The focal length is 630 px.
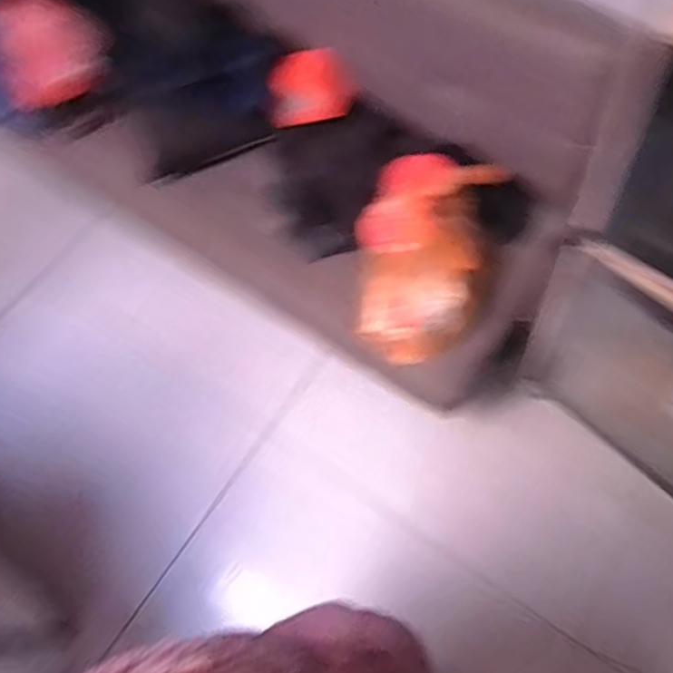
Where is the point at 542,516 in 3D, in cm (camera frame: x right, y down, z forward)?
(48.9, 41.8, 150.4)

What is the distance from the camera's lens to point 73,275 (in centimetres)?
180.5

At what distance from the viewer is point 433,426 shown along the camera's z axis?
1.58m

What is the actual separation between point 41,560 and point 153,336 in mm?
548

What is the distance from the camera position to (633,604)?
1364 mm

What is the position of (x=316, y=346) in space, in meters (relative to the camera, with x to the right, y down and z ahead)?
(-0.044, 0.017, 1.587)

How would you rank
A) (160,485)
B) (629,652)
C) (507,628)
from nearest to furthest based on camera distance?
1. (629,652)
2. (507,628)
3. (160,485)

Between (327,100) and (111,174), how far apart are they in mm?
642

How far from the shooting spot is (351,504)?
5.307 ft

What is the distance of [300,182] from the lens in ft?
4.32

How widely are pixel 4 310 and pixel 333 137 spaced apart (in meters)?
1.06

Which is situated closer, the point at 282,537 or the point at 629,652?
the point at 629,652

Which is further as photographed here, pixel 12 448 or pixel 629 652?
pixel 12 448

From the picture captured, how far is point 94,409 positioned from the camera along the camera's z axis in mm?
1770

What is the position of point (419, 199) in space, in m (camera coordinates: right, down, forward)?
(0.152, -0.252, 1.127)

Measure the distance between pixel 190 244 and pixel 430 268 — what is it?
2.332ft

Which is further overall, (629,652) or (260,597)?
(260,597)

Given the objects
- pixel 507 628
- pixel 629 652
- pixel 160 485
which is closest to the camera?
pixel 629 652

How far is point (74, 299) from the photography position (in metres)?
1.79

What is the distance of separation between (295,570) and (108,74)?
1.22 meters

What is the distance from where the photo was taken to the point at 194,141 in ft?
4.72

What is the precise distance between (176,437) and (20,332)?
52.7 cm

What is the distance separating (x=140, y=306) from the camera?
1707 millimetres
